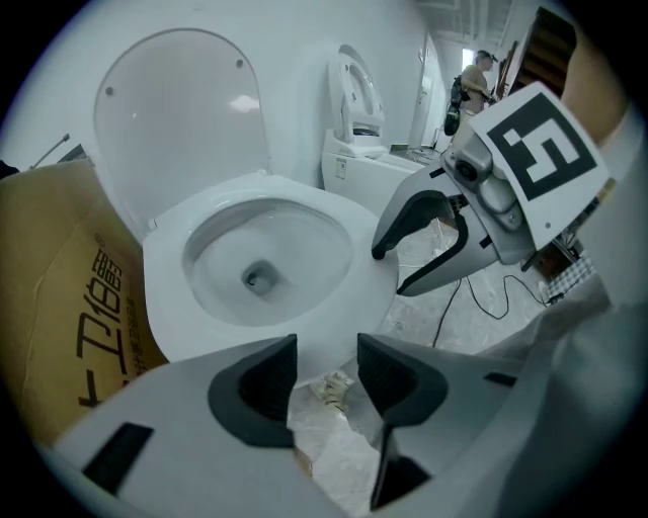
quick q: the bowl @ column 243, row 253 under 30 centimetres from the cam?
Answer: No.
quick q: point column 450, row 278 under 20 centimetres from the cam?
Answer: Yes.
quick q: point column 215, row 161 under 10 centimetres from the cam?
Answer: No.
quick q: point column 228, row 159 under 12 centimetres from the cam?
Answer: No.
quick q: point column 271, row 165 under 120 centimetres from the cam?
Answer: Yes.
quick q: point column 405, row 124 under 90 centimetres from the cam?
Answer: No.
